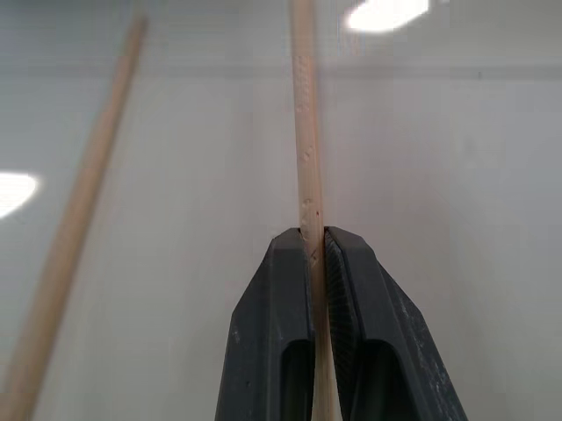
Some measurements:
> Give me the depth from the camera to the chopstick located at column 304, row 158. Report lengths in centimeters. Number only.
13.1
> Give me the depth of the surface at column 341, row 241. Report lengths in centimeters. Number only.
8.2
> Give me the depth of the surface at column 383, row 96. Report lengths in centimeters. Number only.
15.1
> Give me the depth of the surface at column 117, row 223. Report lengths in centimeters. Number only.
13.4
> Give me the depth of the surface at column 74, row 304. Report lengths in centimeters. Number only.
11.9
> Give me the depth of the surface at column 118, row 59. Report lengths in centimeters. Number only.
18.1
